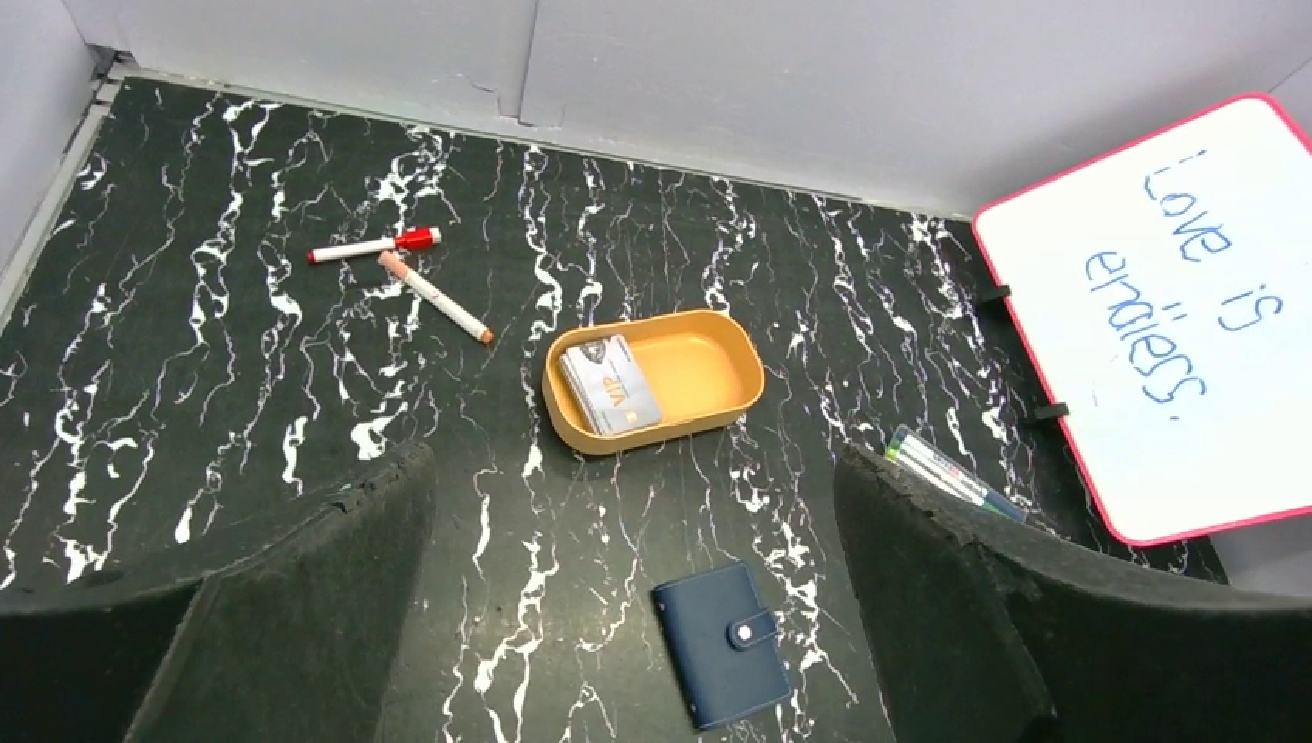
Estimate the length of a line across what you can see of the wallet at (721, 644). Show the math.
Actual size ≈ 8.3 cm
Opposite edges: (673, 661), (777, 626)
Apparent size = √((777 − 673)² + (661 − 626)²) = 110 px
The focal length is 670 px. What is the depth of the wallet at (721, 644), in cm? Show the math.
Distance from the camera = focal length × actual size / apparent size = 670 × 8.3 / 110 = 50.6 cm
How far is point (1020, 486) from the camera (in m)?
0.664
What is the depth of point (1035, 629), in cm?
7.3
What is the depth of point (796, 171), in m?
0.784
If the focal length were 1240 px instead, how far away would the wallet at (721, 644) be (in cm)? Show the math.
Distance from the camera = focal length × actual size / apparent size = 1240 × 8.3 / 110 = 93.6 cm
